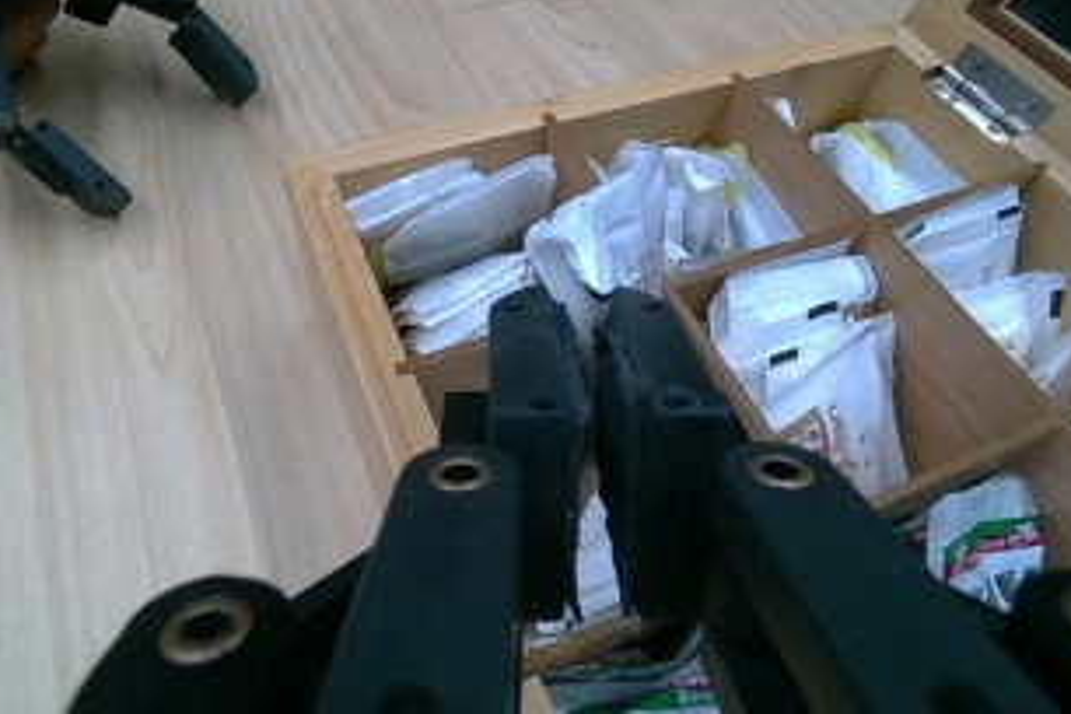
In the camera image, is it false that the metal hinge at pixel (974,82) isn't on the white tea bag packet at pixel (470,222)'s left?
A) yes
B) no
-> B
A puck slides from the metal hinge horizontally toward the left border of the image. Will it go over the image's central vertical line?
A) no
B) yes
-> B
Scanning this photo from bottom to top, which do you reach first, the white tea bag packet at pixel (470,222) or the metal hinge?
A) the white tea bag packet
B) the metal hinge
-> A
